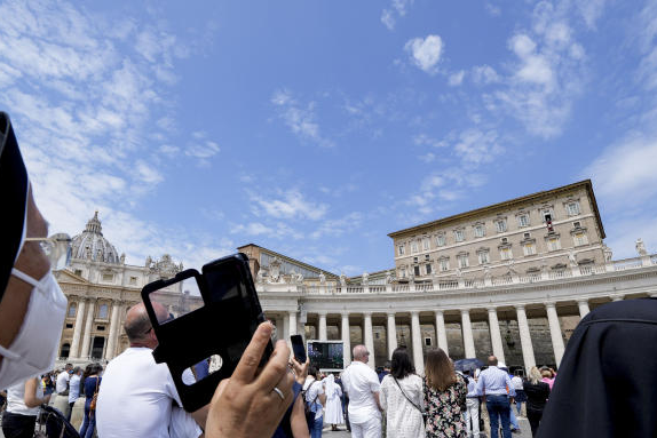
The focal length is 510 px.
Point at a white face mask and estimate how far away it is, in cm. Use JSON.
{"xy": [30, 334], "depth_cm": 47.6}
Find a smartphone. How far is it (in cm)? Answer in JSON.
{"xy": [204, 325], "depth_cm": 56.1}
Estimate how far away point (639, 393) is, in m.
0.559
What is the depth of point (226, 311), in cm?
56.0
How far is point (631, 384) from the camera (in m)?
0.569
